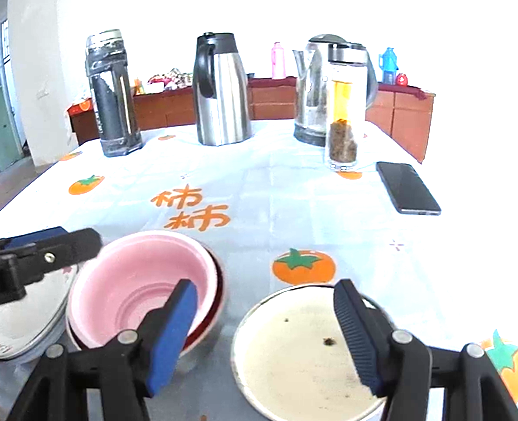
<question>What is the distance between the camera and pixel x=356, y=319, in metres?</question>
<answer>Approx. 0.086 meters.</answer>
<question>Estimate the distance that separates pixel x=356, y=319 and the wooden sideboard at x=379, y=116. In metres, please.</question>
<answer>Approx. 2.382 meters.</answer>
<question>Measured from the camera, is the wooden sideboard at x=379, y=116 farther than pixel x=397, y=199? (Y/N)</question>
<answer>Y.</answer>
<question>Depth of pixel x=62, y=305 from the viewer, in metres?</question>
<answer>Approx. 0.176 meters.</answer>
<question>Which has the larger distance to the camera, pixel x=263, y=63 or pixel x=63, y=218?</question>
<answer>Pixel x=263, y=63.</answer>
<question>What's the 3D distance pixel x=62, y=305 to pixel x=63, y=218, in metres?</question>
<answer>Approx. 0.265 meters.</answer>
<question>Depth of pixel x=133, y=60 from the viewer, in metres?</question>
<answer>Approx. 2.308 meters.</answer>
